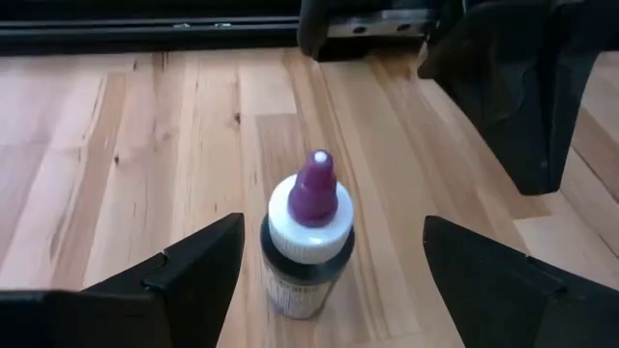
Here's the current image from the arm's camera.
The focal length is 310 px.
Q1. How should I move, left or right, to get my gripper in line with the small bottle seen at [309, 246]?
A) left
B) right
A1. A

